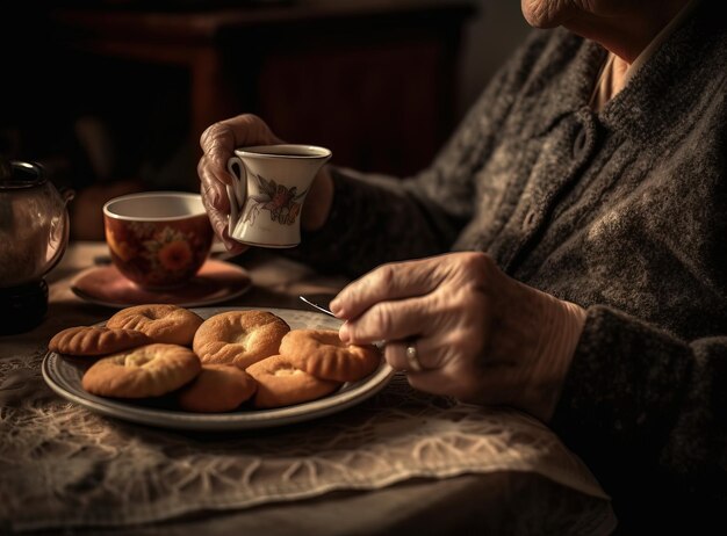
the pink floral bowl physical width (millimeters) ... 93
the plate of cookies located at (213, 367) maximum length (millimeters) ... 233
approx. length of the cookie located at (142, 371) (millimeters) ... 77
